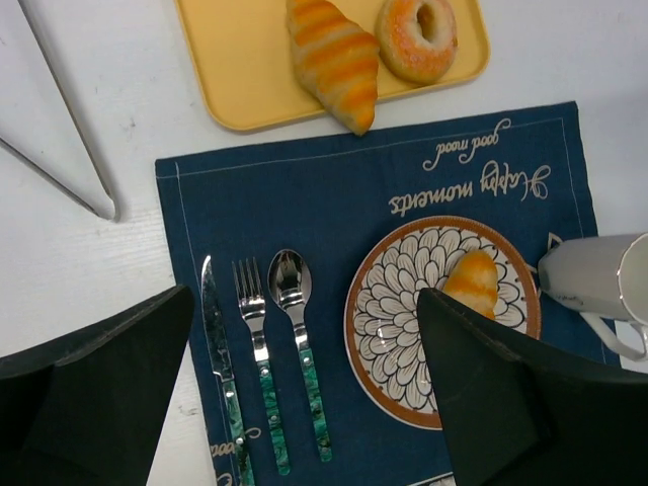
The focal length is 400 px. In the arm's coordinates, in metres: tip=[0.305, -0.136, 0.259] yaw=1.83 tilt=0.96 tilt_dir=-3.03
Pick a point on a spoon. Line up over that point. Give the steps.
Spoon: pixel (289, 273)
Spot straight below the gripper: (263, 281)
Offset right in the image ≈ 0.022 m
Offset up in the image ≈ 0.008 m
Image right, in the arm's axes = (cos(yaw), sin(yaw)) = (cos(1.83), sin(1.83)) = (-0.256, 0.967)
Image up, in the arm's axes = (-sin(yaw), cos(yaw)) = (-0.967, -0.256)
Move = offset right * image right + offset up * image up = 0.022 * (-0.256, 0.967) + 0.008 * (-0.967, -0.256) = (-0.013, 0.019) m
New position = tip + move = (0.305, -0.136) + (-0.013, 0.019) = (0.292, -0.117) m
Distance to move = sqrt((-0.013)^2 + 0.019^2) = 0.023 m
Lined up already (within 0.02 m)? 0.023 >= 0.02, so no
